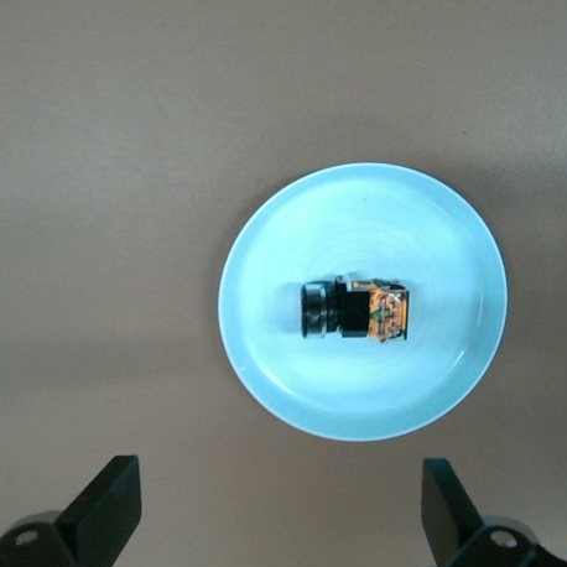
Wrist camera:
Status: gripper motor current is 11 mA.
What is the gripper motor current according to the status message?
The gripper motor current is 11 mA.

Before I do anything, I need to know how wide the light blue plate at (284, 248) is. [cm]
18.6 centimeters

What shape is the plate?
The plate is round.

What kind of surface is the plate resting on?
A plain, greyish-brown flat surface

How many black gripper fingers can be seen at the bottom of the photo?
Two fingers

